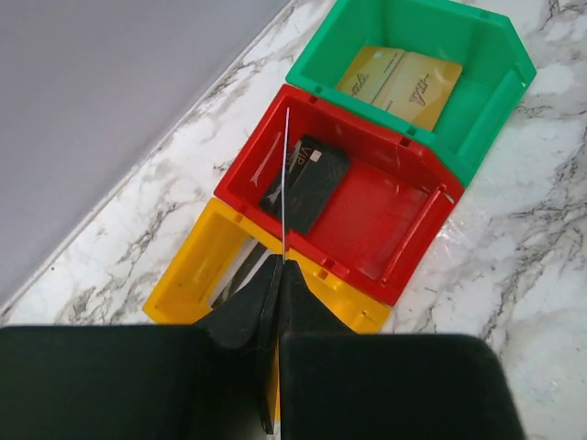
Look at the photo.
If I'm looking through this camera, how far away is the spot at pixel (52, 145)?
367 mm

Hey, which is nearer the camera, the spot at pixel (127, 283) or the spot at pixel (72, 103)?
The spot at pixel (72, 103)

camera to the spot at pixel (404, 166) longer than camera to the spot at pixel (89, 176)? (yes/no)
No

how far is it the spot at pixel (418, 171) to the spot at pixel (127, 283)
344 mm

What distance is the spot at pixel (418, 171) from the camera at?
304 mm

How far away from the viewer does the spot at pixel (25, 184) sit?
377 mm

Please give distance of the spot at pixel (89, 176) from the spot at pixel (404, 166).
359 mm

